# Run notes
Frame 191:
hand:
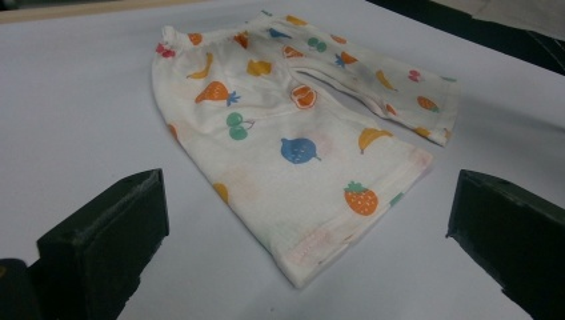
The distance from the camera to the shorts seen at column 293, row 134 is 23.9cm.
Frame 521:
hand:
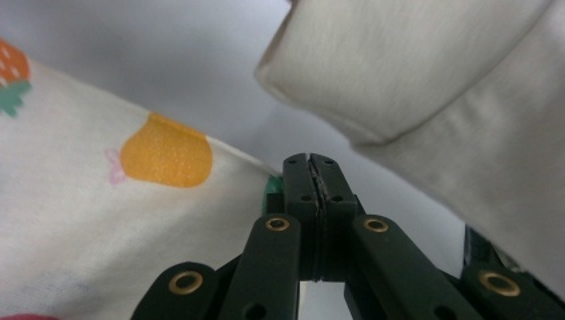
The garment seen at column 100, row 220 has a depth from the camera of 9.7cm.
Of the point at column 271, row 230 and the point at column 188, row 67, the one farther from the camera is the point at column 188, row 67.
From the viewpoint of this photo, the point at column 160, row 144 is 11.7cm away.
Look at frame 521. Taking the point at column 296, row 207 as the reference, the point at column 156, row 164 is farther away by 3.1cm.
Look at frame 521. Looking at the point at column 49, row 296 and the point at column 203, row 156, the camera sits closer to the point at column 49, row 296.
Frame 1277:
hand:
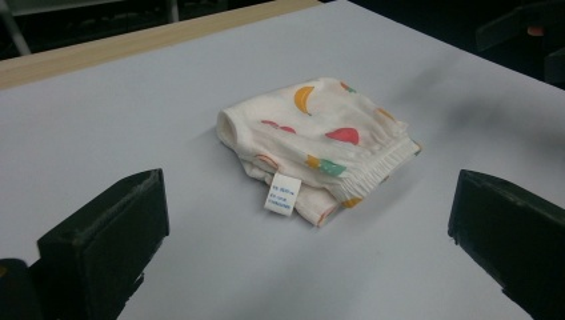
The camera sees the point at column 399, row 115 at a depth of 32.7cm.
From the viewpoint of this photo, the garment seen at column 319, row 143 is 23.1cm away.
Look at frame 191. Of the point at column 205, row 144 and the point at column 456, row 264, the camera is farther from the point at column 205, row 144.
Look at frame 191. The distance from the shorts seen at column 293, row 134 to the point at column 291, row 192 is 6.2cm.
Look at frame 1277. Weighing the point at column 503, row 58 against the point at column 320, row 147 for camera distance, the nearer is the point at column 320, row 147.
